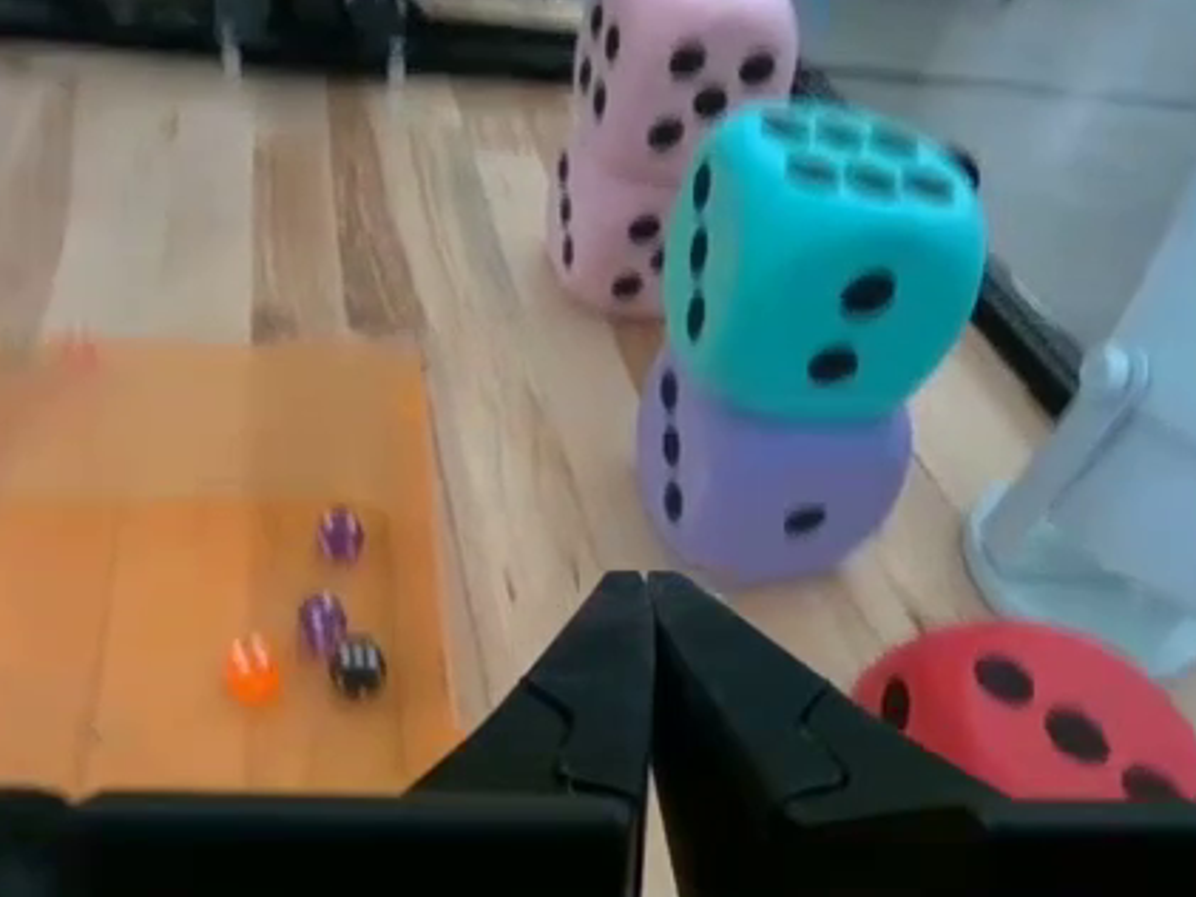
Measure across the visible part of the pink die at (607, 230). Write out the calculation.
Real size ≈ 7.0 cm
Endpoints: (598, 309), (614, 173)
Apparent size = √((614 - 598)² + (309 - 173)²) = 137 px
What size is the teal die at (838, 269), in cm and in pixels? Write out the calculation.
Real size ≈ 10.3 cm
Endpoints: (667, 227), (973, 303)
Apparent size = √((973 - 667)² + (303 - 227)²) = 315 px
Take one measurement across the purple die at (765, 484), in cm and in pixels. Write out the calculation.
Real size ≈ 9.7 cm
Endpoints: (638, 454), (883, 513)
Apparent size = √((883 - 638)² + (513 - 454)²) = 252 px
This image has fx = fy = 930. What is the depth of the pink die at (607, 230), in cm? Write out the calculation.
Depth = focal length · real size / apparent size = 930 · 7.0 / 137 = 47.5 cm
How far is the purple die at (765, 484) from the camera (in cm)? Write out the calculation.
Depth = focal length · real size / apparent size = 930 · 9.7 / 252 = 35.8 cm
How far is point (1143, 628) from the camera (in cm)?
36.7
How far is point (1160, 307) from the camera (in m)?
0.308
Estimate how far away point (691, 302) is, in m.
0.309
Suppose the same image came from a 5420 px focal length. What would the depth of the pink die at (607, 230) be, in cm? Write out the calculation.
Depth = focal length · real size / apparent size = 5420 · 7.0 / 137 = 276.9 cm
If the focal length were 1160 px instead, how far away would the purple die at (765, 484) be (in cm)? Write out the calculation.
Depth = focal length · real size / apparent size = 1160 · 9.7 / 252 = 44.7 cm
